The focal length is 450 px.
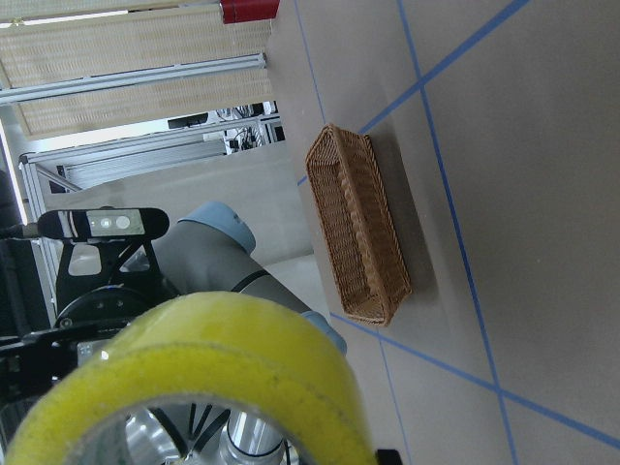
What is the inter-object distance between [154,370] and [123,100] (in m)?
1.66

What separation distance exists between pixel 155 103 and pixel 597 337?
1.56 meters

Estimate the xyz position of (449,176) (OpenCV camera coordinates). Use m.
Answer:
(0.170, -0.067, 0.545)

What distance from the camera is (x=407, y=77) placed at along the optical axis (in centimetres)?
58.5

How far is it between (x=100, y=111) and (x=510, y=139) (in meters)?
1.49

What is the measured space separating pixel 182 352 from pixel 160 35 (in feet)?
5.27

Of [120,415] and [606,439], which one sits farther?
[606,439]

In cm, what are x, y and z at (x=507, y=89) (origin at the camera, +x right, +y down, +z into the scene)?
(18.6, -13.4, 42.0)

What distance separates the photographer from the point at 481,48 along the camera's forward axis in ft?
1.45

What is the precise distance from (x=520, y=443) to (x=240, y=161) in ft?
4.54

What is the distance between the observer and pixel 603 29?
12.51 inches

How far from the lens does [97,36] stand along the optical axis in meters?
1.43

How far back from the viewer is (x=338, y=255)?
882mm

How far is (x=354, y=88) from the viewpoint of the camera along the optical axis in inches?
29.75

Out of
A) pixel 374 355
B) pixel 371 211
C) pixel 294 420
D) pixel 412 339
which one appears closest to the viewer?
pixel 294 420

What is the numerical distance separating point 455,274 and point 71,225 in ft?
1.47

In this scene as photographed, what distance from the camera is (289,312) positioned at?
0.460 ft

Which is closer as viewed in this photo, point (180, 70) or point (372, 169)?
point (372, 169)

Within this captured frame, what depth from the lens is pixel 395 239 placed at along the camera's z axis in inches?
28.45

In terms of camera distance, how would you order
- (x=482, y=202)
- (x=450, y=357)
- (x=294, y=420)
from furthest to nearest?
(x=450, y=357) > (x=482, y=202) > (x=294, y=420)

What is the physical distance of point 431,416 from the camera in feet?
2.51

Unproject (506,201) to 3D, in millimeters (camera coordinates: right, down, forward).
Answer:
(201, -32, 458)

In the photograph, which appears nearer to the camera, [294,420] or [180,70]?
[294,420]
